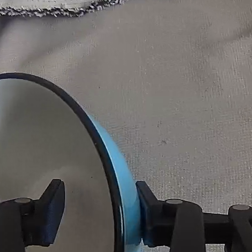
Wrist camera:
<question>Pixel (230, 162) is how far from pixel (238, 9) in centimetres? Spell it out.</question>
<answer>Twelve centimetres.</answer>
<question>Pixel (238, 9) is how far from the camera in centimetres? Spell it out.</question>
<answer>Twenty-one centimetres.</answer>
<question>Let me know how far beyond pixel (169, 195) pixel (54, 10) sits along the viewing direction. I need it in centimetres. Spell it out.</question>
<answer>Seven centimetres.</answer>
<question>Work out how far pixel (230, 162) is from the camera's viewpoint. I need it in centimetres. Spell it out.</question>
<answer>Seventeen centimetres.</answer>
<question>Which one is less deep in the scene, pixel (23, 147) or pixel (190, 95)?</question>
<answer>Pixel (23, 147).</answer>
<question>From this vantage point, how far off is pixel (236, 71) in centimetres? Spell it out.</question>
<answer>Nineteen centimetres.</answer>
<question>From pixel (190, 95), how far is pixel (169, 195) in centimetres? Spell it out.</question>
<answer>Seven centimetres.</answer>
